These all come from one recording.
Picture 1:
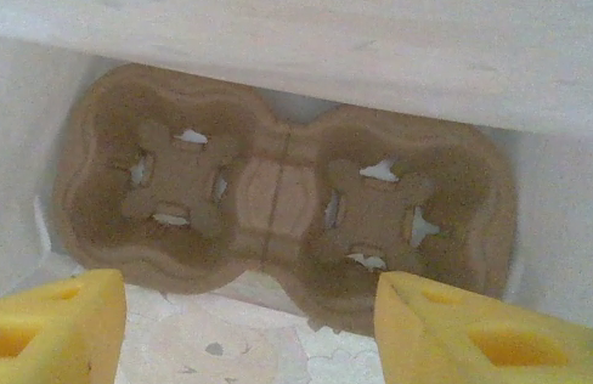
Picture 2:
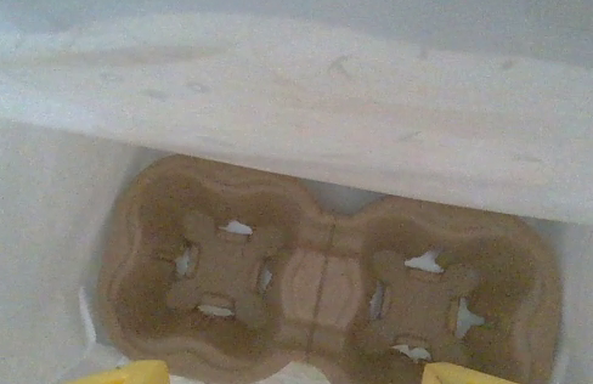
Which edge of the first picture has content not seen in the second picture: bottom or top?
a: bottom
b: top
a
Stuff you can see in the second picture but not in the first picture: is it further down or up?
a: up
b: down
a
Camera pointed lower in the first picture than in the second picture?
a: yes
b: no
a
